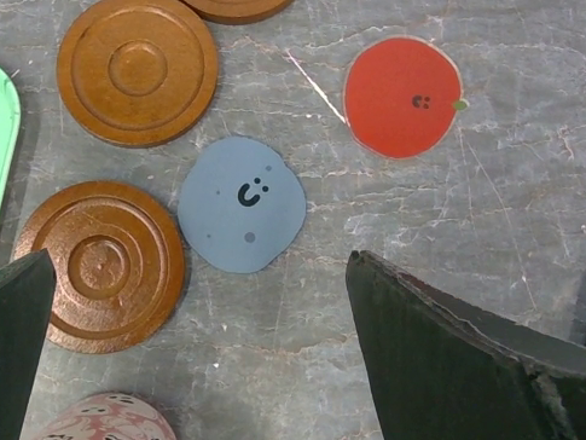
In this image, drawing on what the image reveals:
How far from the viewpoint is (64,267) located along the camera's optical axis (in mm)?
315

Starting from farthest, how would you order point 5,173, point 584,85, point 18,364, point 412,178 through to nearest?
1. point 584,85
2. point 412,178
3. point 5,173
4. point 18,364

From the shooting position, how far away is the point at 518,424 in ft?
0.248

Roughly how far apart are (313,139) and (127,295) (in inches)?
6.31

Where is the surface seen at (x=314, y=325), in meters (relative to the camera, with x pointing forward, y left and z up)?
(0.343, -0.012, -0.067)

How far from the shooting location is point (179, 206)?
337 millimetres

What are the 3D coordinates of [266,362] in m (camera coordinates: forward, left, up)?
(0.335, 0.018, -0.090)

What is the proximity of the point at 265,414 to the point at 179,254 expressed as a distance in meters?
0.113

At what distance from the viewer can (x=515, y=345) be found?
0.289 feet

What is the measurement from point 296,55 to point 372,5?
66 millimetres

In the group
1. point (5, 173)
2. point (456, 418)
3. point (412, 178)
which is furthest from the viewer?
point (412, 178)

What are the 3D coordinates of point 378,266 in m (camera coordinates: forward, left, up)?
(0.133, -0.020, -0.011)

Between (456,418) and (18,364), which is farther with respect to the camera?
(18,364)

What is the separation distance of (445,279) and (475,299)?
0.073 feet

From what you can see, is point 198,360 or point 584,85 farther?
point 584,85

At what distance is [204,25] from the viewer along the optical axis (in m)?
0.346

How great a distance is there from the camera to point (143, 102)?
1.103 feet

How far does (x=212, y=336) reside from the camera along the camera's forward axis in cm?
33.2

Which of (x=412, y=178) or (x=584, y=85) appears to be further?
(x=584, y=85)

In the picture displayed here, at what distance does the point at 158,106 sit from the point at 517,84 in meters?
0.247

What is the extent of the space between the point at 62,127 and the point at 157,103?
0.068 meters

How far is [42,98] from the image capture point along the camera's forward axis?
13.15 inches

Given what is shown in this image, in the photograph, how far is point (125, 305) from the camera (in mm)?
317
